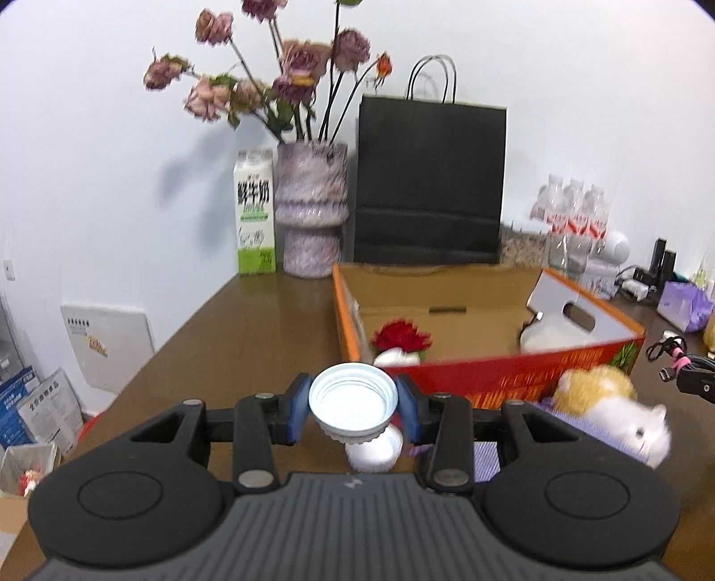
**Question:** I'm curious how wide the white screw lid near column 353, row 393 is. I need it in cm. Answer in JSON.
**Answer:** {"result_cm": 3.4}

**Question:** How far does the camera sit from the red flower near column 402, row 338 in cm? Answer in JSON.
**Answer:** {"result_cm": 34.3}

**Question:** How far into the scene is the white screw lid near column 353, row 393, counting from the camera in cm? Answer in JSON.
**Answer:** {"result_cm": 13.2}

